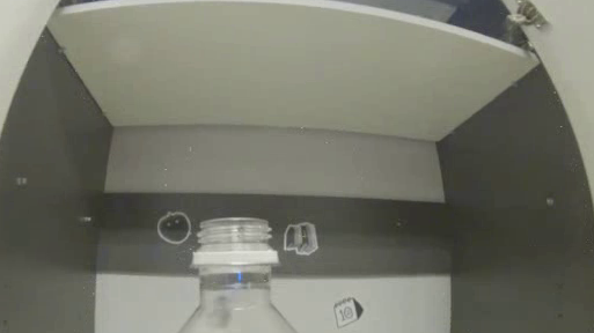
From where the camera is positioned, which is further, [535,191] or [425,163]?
[425,163]

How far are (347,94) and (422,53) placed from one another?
118 mm

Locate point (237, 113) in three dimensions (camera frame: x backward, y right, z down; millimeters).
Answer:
(-503, -78, -84)

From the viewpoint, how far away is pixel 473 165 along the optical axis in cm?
49.1

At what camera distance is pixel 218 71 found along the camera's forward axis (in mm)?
411

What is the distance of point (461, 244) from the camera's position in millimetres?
495

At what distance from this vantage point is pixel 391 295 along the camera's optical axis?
0.469m

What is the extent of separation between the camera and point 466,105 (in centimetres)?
47.7

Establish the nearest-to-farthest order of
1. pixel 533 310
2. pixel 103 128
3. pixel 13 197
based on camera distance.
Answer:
pixel 13 197 → pixel 533 310 → pixel 103 128

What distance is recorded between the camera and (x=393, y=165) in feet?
1.817

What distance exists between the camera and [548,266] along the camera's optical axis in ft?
1.071

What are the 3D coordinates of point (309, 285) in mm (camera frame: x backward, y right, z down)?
(-452, 19, 171)

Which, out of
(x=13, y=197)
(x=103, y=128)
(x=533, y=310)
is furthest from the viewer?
(x=103, y=128)

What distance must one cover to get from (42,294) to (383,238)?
42.9 cm

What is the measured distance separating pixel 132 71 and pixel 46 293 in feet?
0.957

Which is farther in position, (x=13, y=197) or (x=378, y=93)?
(x=378, y=93)

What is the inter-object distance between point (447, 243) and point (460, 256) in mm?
33

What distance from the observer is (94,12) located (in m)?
0.292

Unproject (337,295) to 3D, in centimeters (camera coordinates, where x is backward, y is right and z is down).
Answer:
(-45.4, 5.7, 18.7)

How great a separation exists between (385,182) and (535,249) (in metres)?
0.246

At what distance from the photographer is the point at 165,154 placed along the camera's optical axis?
1.613 feet

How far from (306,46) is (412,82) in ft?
0.479

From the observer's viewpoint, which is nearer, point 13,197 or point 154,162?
point 13,197
